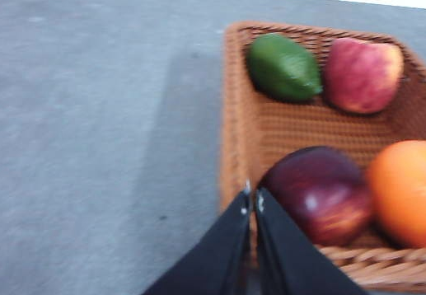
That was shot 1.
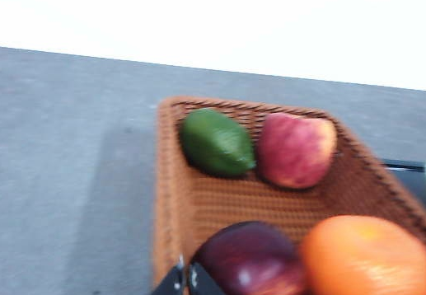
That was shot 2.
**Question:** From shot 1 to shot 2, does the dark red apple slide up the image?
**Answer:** No

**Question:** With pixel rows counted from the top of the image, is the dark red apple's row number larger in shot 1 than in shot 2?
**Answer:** No

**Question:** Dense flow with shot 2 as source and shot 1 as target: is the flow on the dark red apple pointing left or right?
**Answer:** Right

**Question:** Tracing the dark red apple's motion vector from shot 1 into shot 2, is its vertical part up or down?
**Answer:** Down

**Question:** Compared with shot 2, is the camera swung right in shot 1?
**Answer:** No

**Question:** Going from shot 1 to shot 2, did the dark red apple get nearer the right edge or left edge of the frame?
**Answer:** Left edge

